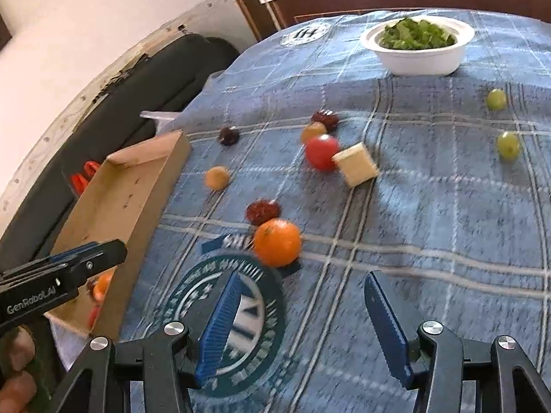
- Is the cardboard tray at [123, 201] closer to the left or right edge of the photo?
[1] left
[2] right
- [1] left
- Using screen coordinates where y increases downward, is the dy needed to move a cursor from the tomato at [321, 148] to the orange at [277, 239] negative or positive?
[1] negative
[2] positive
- [2] positive
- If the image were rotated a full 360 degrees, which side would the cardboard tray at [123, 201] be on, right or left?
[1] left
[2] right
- [1] left
